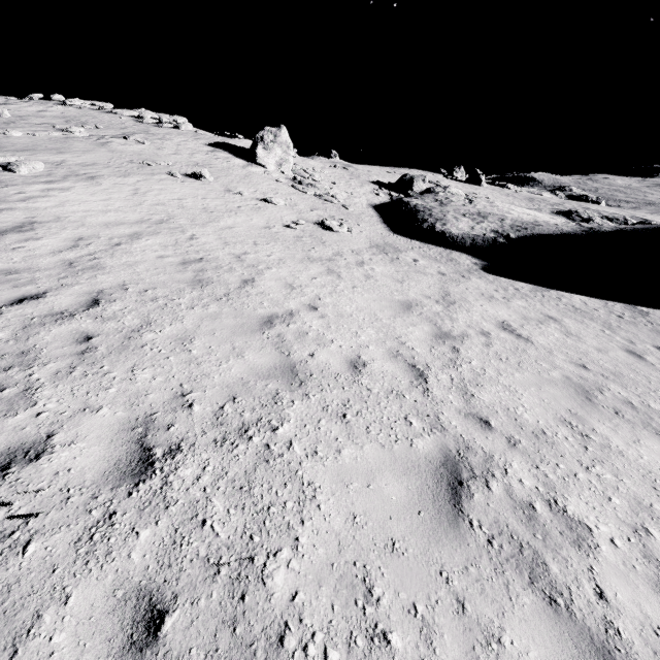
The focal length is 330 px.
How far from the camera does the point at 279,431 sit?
376 cm

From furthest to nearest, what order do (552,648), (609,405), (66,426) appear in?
(609,405) → (66,426) → (552,648)

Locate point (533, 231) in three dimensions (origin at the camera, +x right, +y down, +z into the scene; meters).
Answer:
(11.47, -5.54, 18.58)

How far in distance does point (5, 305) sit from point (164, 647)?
239 inches

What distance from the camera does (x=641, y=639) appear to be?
2.41 m

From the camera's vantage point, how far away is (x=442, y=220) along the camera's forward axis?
20016 mm

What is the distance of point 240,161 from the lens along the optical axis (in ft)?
81.0

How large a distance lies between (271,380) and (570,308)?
12.3 meters

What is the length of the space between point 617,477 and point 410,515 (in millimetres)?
2869

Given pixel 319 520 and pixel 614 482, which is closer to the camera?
pixel 319 520

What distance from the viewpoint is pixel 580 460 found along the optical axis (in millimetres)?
4160

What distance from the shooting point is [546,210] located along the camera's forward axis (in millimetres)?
32562

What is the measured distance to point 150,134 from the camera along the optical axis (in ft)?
85.5

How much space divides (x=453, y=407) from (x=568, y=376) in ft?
10.9

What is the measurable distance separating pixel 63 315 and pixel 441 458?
6.16 meters

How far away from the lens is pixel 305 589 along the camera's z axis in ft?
7.81

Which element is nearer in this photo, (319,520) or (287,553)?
(287,553)

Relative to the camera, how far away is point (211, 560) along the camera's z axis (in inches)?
97.2

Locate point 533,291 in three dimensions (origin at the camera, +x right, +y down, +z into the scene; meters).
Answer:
(8.40, -1.60, 13.62)

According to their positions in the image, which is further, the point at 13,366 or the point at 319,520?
the point at 13,366

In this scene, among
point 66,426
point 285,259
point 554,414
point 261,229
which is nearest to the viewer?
point 66,426

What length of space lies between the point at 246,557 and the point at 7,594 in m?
1.50

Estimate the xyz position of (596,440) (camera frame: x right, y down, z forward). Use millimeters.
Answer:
(3720, 1547, 4605)
